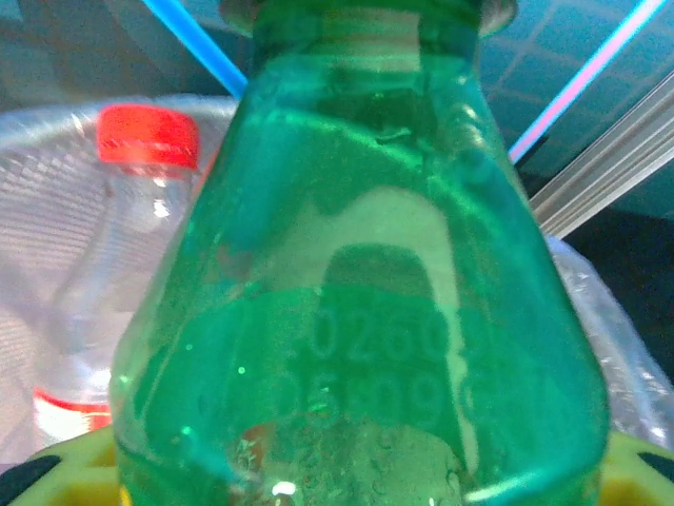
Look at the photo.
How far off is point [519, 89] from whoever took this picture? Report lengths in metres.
0.310 metres
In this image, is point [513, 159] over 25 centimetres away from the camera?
Yes
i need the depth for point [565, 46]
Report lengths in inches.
11.0 inches
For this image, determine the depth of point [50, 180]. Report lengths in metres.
0.123 metres
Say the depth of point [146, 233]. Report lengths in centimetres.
13.4 centimetres
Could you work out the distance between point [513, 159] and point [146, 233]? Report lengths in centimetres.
34.2 centimetres
